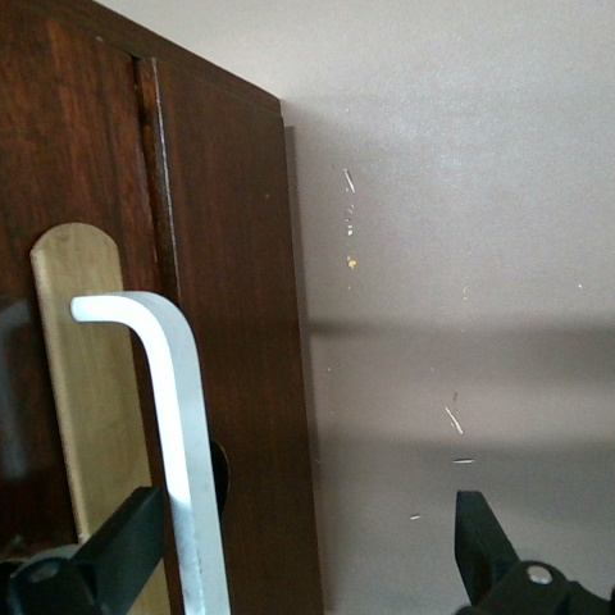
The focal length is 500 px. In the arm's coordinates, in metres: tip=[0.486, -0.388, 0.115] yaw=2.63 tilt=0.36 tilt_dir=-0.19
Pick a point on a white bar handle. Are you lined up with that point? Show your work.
White bar handle: at (178, 424)
Where the gripper would land: (397, 382)
Offset right in the picture ≈ -0.024 m
Offset up in the picture ≈ 0.037 m (measured in the arm's xy plane; from this camera angle, the point appears below the landing spot)
Picture right, in the arm's axes = (cos(yaw), sin(yaw)) = (cos(2.63), sin(2.63)) = (-0.872, 0.490)
Picture up, in the arm's axes = (-sin(yaw), cos(yaw)) = (-0.490, -0.872)
Move = offset right × picture right + offset up × picture up = -0.024 × (-0.872, 0.490) + 0.037 × (-0.490, -0.872) = (0.003, -0.044) m
Target = tip + move = (0.486, -0.388) + (0.003, -0.044) = (0.489, -0.432) m
Length of the move = √(0.003² + (-0.044)²) = 0.044 m
Lined up (within 0.02 m)? 0.044 ≥ 0.02, so no
